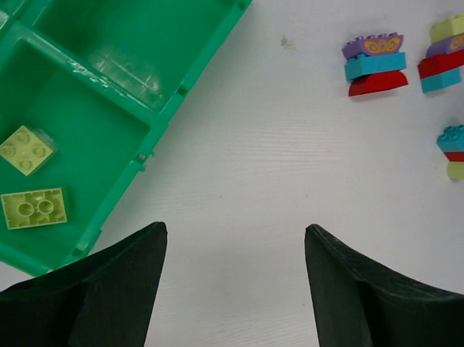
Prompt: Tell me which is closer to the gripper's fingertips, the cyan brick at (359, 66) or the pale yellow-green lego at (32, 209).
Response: the pale yellow-green lego

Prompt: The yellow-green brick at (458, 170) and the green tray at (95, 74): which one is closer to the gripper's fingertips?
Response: the green tray

